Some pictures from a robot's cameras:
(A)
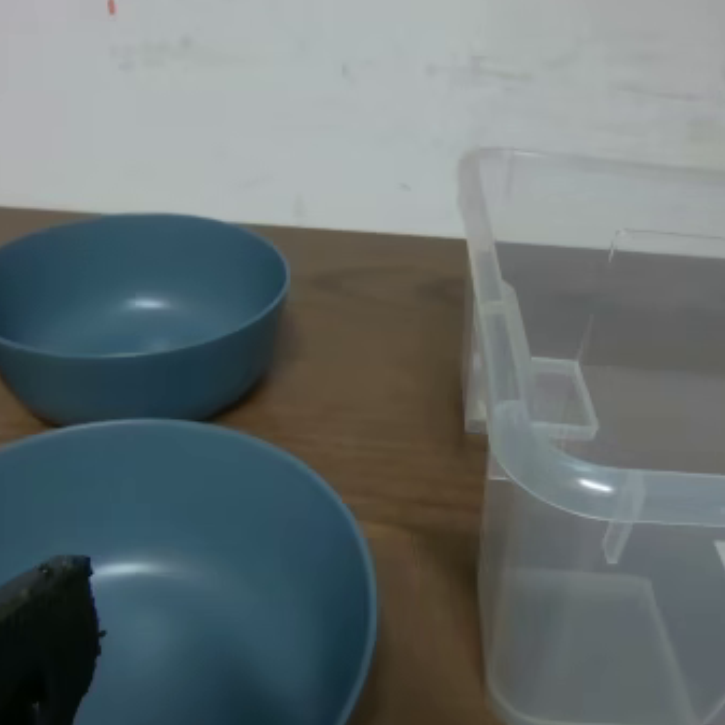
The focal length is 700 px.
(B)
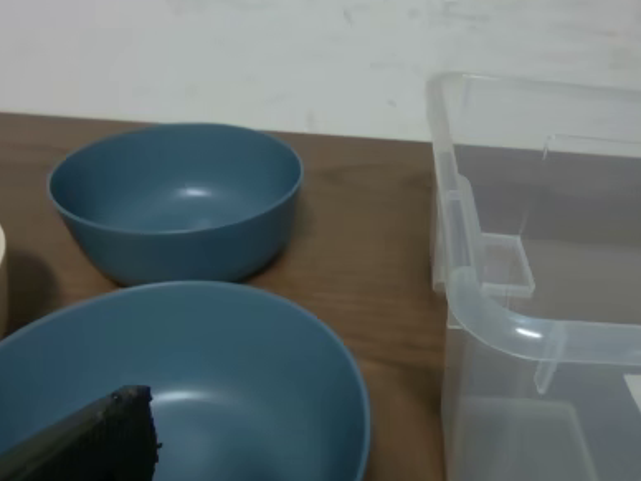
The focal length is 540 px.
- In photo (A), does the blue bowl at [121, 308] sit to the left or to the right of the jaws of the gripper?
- Left.
